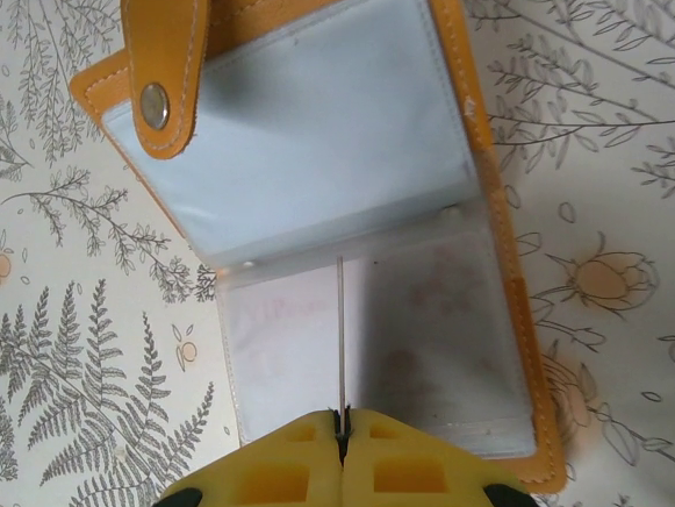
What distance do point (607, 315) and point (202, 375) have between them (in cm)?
13.9

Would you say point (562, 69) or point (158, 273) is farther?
point (158, 273)

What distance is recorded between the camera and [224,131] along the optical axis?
0.397 feet

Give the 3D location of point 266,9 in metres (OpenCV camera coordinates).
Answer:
(-0.016, -0.055, 0.103)

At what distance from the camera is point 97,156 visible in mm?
204

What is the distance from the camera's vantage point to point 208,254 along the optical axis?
153 millimetres

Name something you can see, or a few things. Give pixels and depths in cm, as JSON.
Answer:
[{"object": "table", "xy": [54, 331], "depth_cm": 20.9}, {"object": "card holder", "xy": [309, 157], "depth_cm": 12.3}]

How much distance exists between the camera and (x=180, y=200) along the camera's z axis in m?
0.138

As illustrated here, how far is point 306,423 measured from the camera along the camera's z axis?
82 millimetres

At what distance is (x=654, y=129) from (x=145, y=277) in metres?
0.183

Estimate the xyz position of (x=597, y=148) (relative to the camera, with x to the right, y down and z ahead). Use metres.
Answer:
(0.072, -0.029, 0.126)

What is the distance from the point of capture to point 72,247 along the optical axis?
207 mm

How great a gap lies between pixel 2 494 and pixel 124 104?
0.212 metres

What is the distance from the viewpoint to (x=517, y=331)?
12.3 cm

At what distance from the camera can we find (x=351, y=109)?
114mm

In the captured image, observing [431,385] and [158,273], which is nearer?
[431,385]

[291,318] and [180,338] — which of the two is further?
[180,338]

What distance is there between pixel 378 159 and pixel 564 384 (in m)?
0.081
